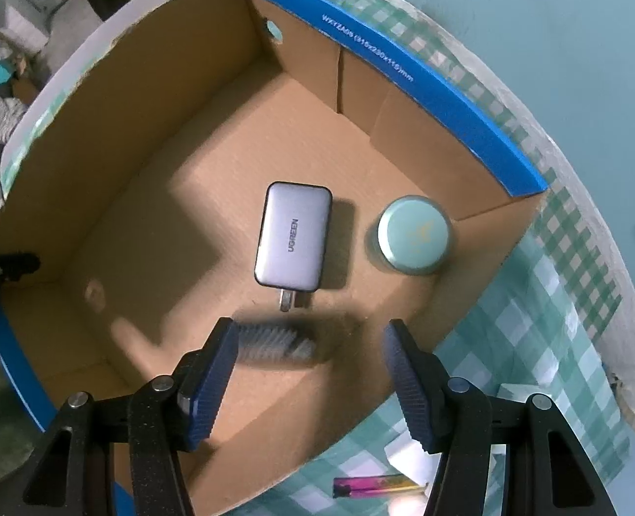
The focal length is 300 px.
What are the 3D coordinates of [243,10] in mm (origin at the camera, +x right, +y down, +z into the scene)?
(-53, -179, 161)

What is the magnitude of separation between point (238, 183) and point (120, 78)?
12.2cm

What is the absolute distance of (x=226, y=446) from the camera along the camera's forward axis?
204mm

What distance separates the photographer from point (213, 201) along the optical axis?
8.84 inches

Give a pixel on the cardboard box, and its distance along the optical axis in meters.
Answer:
[426, 93], 0.125 meters

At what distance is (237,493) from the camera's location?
0.373 feet

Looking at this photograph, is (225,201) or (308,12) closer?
(308,12)

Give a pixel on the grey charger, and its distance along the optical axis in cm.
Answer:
(294, 242), 18.4 cm

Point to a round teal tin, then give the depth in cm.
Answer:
(414, 234), 15.6 cm

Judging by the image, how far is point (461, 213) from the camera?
0.199 meters

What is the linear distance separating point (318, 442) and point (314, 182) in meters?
0.175

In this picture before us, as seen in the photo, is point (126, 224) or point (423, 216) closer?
point (423, 216)

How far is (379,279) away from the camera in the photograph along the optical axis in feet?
0.724

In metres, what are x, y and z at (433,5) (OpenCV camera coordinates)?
(0.272, -0.575, 0.475)

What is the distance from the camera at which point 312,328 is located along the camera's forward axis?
0.724 ft

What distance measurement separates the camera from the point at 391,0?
21.64 inches

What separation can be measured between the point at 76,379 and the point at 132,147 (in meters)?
0.194

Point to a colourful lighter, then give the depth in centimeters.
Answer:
[374, 487], 20.0 centimeters

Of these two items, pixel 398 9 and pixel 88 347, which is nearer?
pixel 88 347

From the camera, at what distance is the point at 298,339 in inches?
8.68

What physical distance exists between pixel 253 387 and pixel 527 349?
0.239 metres
